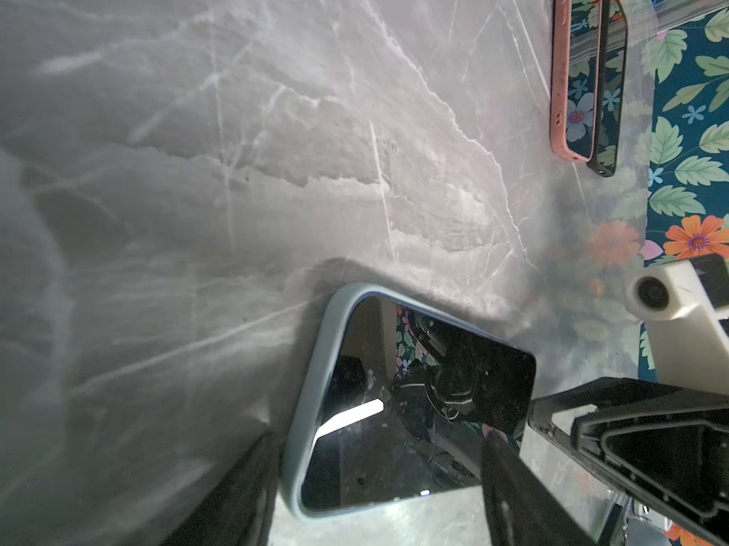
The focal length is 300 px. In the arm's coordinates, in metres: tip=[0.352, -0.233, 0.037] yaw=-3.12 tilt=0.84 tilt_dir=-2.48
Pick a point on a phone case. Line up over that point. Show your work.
Phone case: at (308, 378)
Going straight down, the gripper lands at: (349, 432)
Error right in the image ≈ -0.013 m
Error up in the image ≈ 0.018 m
Image right, in the arm's axes = (cos(yaw), sin(yaw)) = (cos(-3.12), sin(-3.12)) = (-1.000, -0.022)
Image up, in the arm's axes = (-sin(yaw), cos(yaw)) = (0.022, -1.000)
Move = error right * image right + error up * image up = -0.013 * (-1.000, -0.022) + 0.018 * (0.022, -1.000) = (0.013, -0.018) m
New position = tip + move = (0.352, -0.233) + (0.013, -0.018) = (0.365, -0.251) m
Distance to move = sqrt(0.013^2 + (-0.018)^2) = 0.022 m
Lined up before the move (within 0.02 m)? 0.022 >= 0.02, so no
